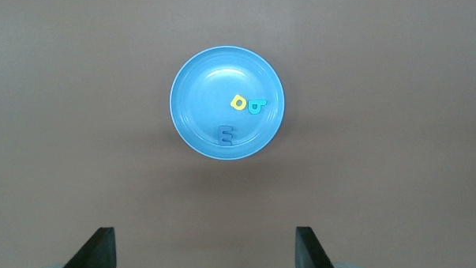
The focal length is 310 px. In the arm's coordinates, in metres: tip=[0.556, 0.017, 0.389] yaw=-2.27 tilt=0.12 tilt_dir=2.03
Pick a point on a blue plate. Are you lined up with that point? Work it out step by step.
Blue plate: at (227, 98)
Spot straight below the gripper: (230, 109)
Gap right in the picture ≈ -0.005 m
Gap up in the picture ≈ 0.020 m
Picture right, in the arm's axes = (cos(yaw), sin(yaw)) = (cos(-2.27), sin(-2.27)) = (-0.644, -0.765)
Picture up, in the arm's axes = (-sin(yaw), cos(yaw)) = (0.765, -0.644)
Move = gap right × picture right + gap up × picture up = -0.005 × (-0.644, -0.765) + 0.020 × (0.765, -0.644) = (0.019, -0.009) m
New position = tip + move = (0.556, 0.017) + (0.019, -0.009) = (0.575, 0.008) m
Distance to move = √(0.019² + (-0.009)²) = 0.021 m
Lined up (within 0.02 m)? 0.021 ≥ 0.02, so no
